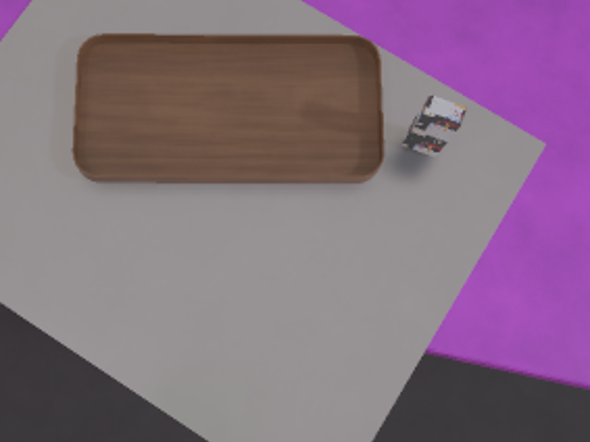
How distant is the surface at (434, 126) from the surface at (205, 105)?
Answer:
0.204 m
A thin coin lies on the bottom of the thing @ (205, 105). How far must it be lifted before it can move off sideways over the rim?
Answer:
0.015 m
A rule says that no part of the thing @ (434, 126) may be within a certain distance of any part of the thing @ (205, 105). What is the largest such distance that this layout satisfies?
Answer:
0.019 m
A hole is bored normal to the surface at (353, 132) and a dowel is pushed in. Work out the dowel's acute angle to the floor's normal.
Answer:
0°
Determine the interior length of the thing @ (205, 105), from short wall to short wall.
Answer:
0.269 m
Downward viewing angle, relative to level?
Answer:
76°
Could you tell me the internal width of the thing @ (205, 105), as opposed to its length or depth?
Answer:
0.131 m
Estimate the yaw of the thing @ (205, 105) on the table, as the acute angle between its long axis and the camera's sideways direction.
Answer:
1°
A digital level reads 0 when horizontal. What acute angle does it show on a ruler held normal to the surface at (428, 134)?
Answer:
0°
